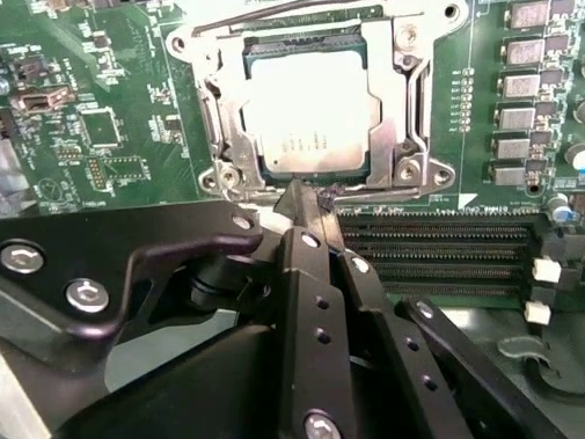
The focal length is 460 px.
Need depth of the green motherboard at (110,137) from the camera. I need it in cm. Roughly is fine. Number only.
20
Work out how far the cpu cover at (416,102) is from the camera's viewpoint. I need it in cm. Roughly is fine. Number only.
16
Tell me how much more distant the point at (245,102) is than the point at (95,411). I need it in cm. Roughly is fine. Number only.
11
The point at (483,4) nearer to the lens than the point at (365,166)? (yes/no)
yes
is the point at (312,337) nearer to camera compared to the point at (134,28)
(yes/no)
yes
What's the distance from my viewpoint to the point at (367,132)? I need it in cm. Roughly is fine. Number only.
17
